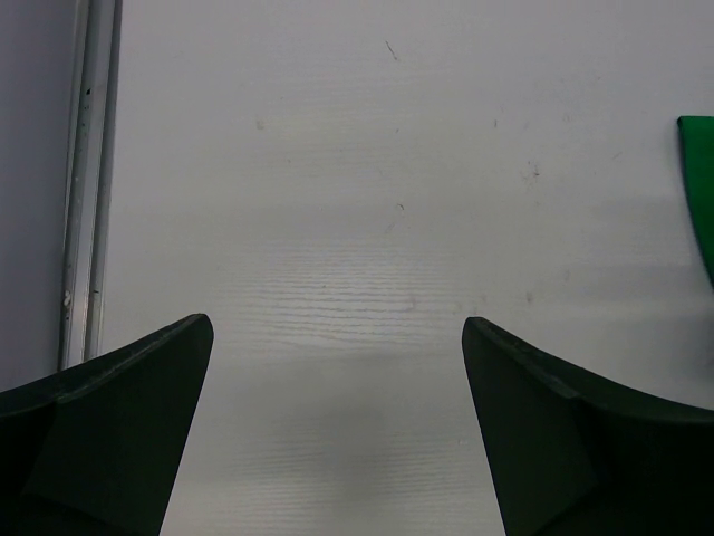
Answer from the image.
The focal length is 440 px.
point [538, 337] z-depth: 27.7 cm
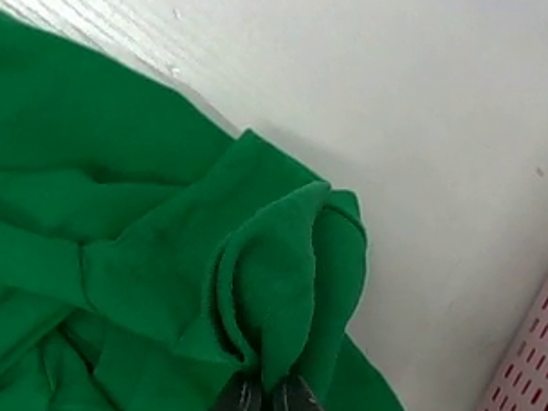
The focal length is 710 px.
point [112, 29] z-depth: 26.2 cm
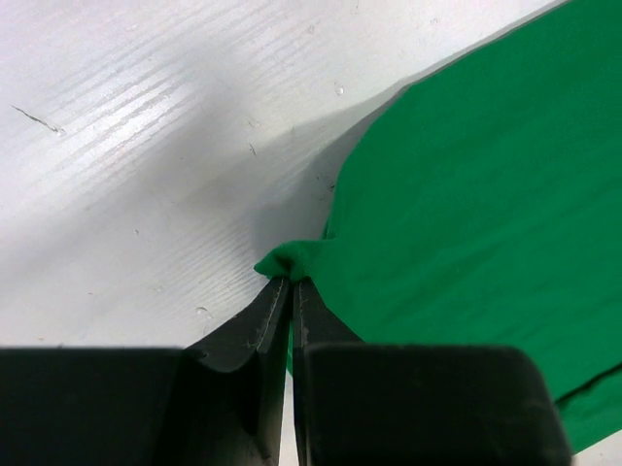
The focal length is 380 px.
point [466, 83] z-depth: 19.2 cm
